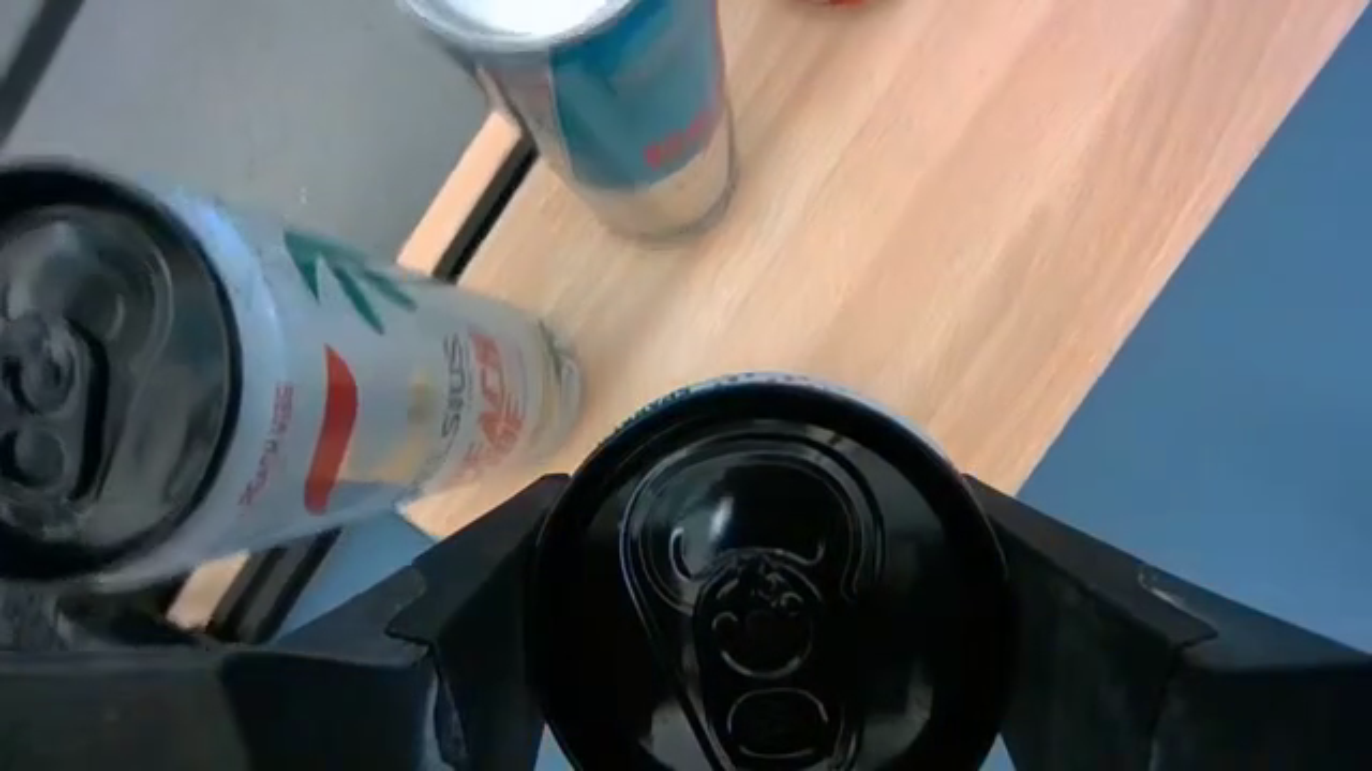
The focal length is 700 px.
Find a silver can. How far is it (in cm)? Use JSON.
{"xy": [260, 386], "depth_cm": 8.1}
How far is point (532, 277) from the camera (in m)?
0.230
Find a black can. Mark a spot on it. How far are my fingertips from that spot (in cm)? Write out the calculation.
Where the fingertips would meet: pixel (756, 513), depth ~ 11.0 cm
Black can: pixel (768, 592), depth ~ 8.1 cm
Ahead = object depth - fingertip depth = 8.1 - 11.0 = -2.9 cm
Right of the fingertips ~ -0.1 cm
Down from the fingertips ~ 0.4 cm
Straight-line distance = sqrt(ahead**2 + right**2 + down**2) = sqrt((-2.9)**2 + (-0.1)**2 + 0.4**2) = 2.9 cm
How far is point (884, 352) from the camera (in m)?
0.221
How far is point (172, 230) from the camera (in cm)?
7.9
